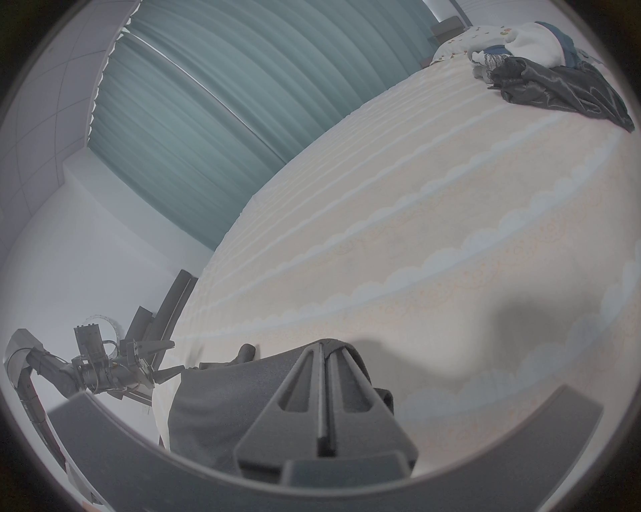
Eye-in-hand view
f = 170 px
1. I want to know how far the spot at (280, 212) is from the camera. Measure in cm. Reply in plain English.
40.2 centimetres from the camera.
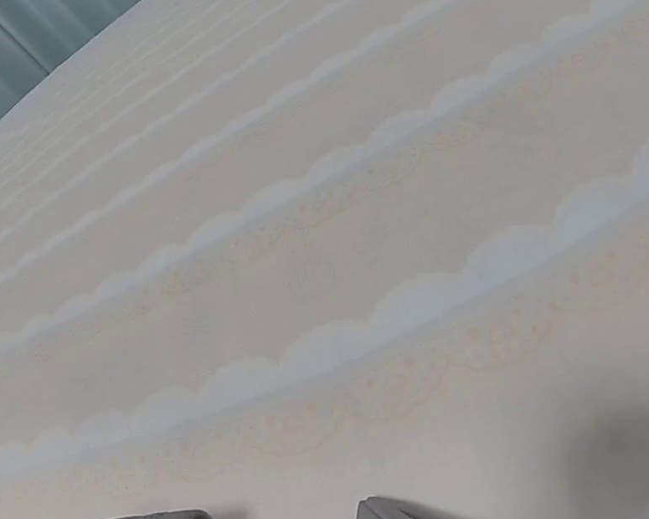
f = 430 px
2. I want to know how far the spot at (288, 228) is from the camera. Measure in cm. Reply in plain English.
16.6 centimetres from the camera.
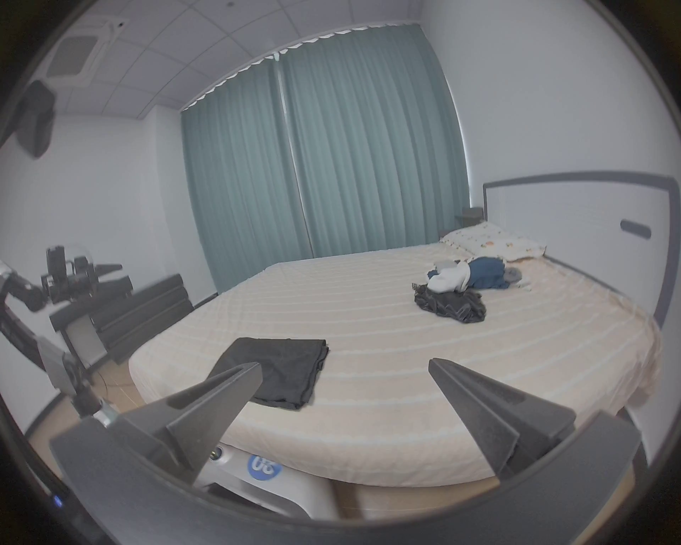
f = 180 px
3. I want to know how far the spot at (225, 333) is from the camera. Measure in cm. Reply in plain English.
64.7 centimetres from the camera.
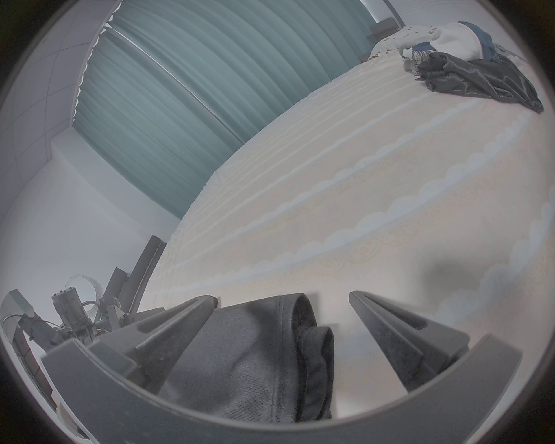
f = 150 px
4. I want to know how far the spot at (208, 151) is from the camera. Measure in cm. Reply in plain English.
141.1 centimetres from the camera.
